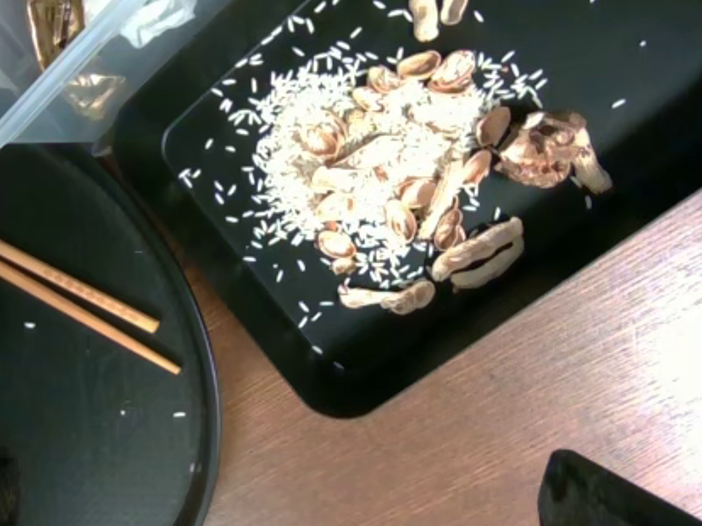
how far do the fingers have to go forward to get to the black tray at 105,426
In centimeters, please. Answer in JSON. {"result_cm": 19.3}
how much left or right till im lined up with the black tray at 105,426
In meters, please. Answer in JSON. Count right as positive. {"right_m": -0.105}
